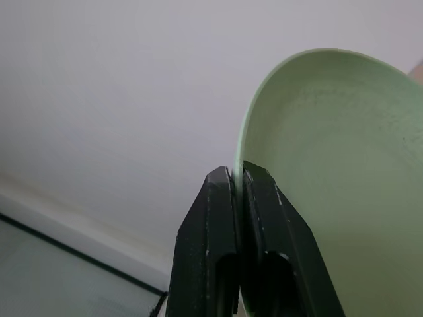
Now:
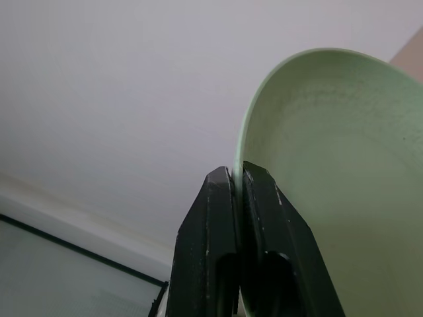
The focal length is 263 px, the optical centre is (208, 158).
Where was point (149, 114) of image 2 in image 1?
[157, 123]
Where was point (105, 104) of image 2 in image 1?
[113, 110]
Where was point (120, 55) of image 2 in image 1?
[131, 64]
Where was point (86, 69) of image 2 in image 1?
[97, 76]
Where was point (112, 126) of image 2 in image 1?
[119, 133]
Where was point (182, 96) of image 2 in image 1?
[189, 106]
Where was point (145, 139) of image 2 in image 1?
[151, 146]
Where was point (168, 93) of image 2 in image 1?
[176, 103]
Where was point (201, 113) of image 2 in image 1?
[208, 124]
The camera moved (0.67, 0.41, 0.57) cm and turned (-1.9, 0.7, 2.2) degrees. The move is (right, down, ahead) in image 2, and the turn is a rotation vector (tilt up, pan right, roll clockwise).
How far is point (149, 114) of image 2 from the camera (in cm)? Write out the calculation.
Match in image 1: (157, 123)
Lens distortion: small
With the camera's turn undone = (157, 123) rotated by (1.9, -0.7, -2.2) degrees = (152, 116)
Parallax in x = 152 - 149 = 3 px, too small to triangulate
Estimated depth ~ 84.8 cm
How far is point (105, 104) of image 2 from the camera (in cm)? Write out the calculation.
Match in image 1: (113, 110)
Lens distortion: small
With the camera's turn undone = (113, 110) rotated by (1.9, -0.7, -2.2) degrees = (107, 104)
Parallax in x = 107 - 105 = 2 px, too small to triangulate
Estimated depth ~ 86.7 cm
